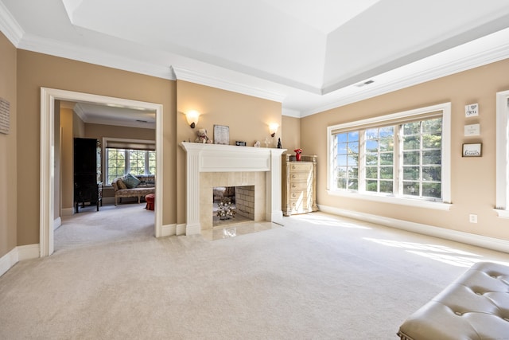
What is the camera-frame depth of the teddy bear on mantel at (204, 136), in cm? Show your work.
Opposite edges: (195, 140), (212, 140)
Actual span across the view ≈ 29.5 cm
Span in the image = 212 - 195 = 17 px
Focal length ≈ 220 px
Distance from the camera = focal length * actual span / span in the image = 220 * 29.5 / 17 = 381.8 cm
